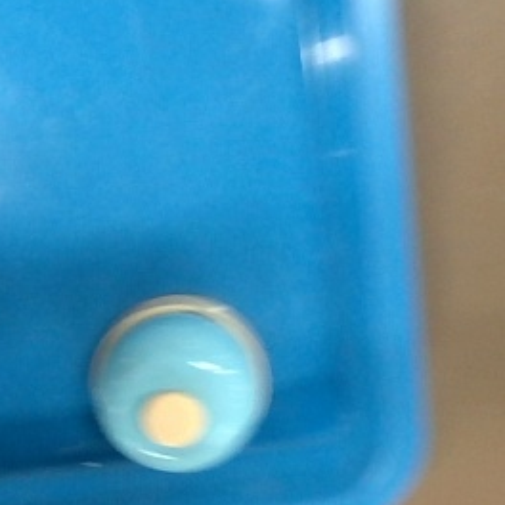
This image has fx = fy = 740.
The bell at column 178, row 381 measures 2.6 in across.
